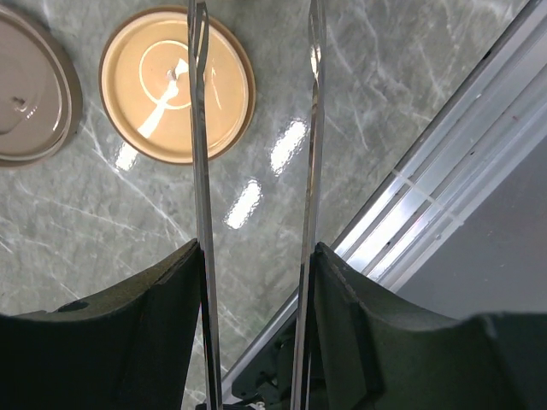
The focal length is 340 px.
Query: How far away from the viewer does the spot at pixel (160, 54) sit?
Options: 0.24 m | 0.12 m
Result: 0.24 m
Query: i need the depth for the brown lid near (30, 85)
Options: 0.70 m | 0.24 m | 0.41 m
Result: 0.24 m
Query: Can you tell how far the tan lid near (177, 83) is from the camera?
Options: 0.17 m | 0.12 m | 0.24 m
Result: 0.24 m
Query: Tell me the distance from the camera to the aluminium rail near (427, 196).
Options: 0.81 m | 0.19 m | 0.31 m | 0.50 m
Result: 0.31 m
Query: How far is it from the aluminium rail near (427, 196) over to the brown lid near (30, 85)?
Options: 0.73 m | 0.34 m | 3.33 m | 1.56 m
Result: 0.34 m
Query: What depth does the camera see the spot at pixel (97, 372) at?
Options: 0.04 m | 0.17 m | 0.10 m | 0.06 m
Result: 0.06 m
